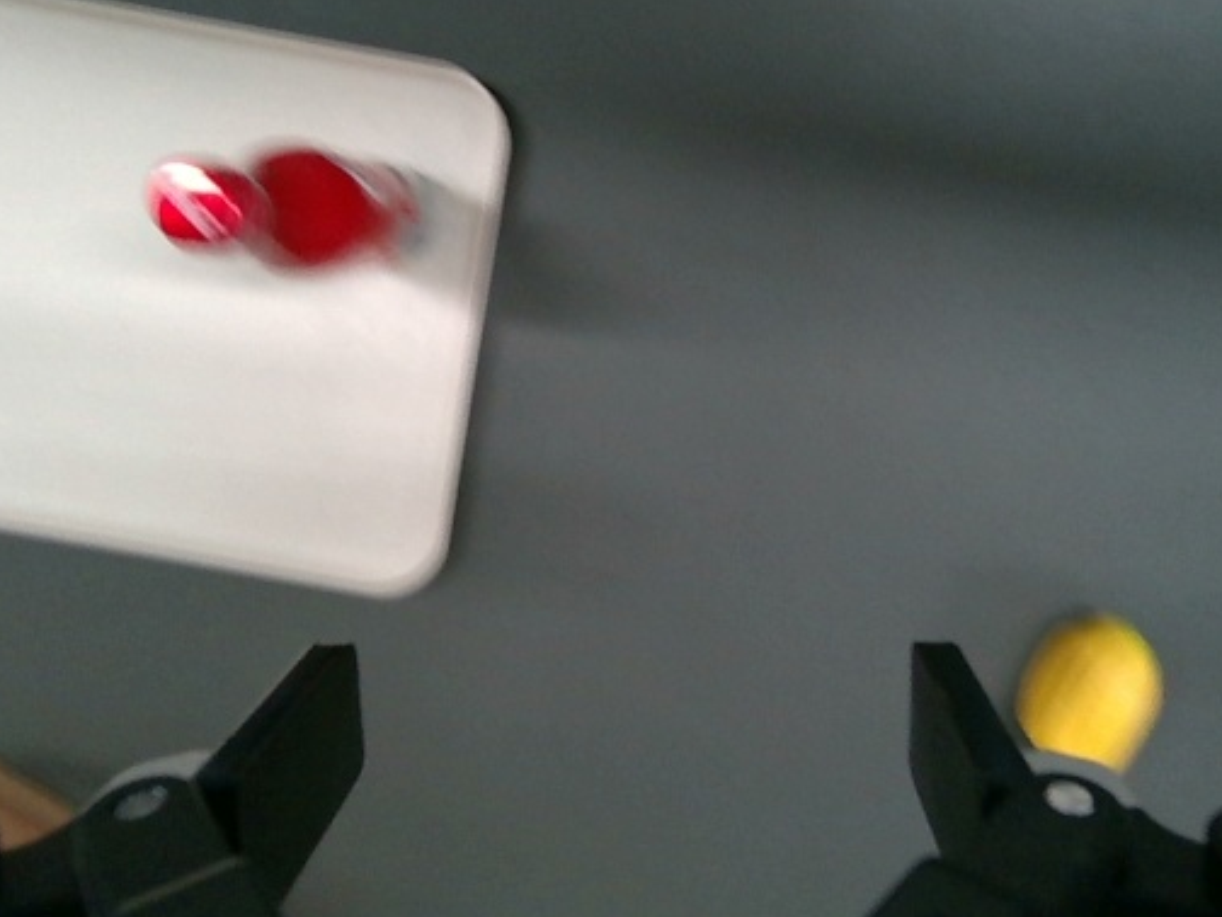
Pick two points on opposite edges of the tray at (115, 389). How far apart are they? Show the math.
Real size: about 27.2 cm
Edges: (120, 550), (214, 24)
Size in pixels = sqrt((214 - 120)^2 + (550 - 24)^2) = 534 px
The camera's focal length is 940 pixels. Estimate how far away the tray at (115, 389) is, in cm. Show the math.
Distance from the camera = focal length * real size / size in pixels = 940 * 27.2 / 534 = 47.9 cm
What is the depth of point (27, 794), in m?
0.481
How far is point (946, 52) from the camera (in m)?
0.466
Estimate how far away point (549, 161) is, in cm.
46.6
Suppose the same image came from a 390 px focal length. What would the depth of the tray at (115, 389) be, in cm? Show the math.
Distance from the camera = focal length * real size / size in pixels = 390 * 27.2 / 534 = 19.9 cm
